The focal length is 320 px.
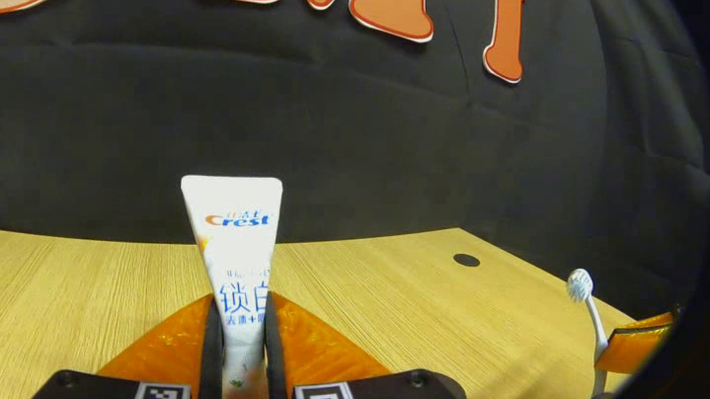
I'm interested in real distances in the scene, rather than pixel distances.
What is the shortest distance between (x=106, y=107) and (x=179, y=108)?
0.317 feet

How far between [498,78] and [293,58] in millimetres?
445

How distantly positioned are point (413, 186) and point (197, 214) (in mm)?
491

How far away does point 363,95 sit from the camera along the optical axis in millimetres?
440

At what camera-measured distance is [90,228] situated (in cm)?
32.8

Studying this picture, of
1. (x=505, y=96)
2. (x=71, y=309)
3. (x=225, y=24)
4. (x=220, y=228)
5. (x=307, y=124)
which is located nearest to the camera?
(x=220, y=228)

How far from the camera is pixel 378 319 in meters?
0.38

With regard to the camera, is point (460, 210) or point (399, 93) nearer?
point (399, 93)

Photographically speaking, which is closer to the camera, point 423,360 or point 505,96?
point 423,360

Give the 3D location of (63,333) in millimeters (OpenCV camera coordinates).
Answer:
(-265, 171, 183)

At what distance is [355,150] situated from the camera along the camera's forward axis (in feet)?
1.56

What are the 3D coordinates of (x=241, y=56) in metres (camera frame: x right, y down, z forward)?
(-0.130, -0.202, 0.331)

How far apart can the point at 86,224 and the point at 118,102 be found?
214 millimetres

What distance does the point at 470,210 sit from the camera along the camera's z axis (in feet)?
2.34

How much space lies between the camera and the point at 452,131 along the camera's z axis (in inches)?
22.17

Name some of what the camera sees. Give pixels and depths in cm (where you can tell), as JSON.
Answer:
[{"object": "toothpaste", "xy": [235, 254], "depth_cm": 12.2}, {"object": "toothbrush", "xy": [586, 298]}]

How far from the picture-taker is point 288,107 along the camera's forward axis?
0.39m

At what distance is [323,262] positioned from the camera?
479 mm
